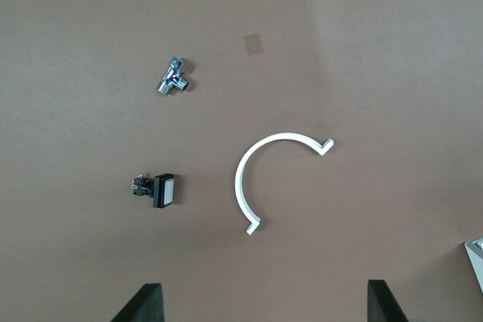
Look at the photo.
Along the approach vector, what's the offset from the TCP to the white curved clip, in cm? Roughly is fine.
about 38 cm
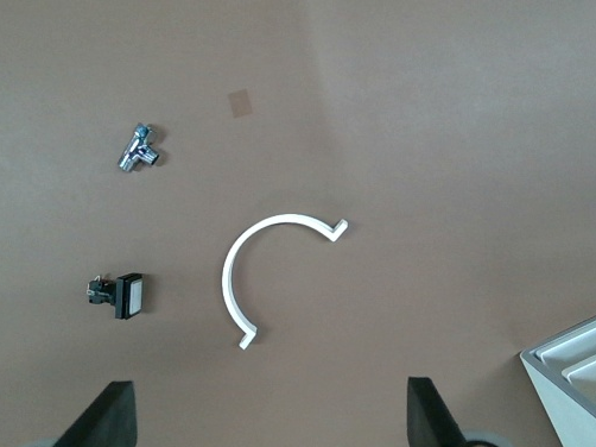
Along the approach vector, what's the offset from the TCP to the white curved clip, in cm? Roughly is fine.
about 39 cm
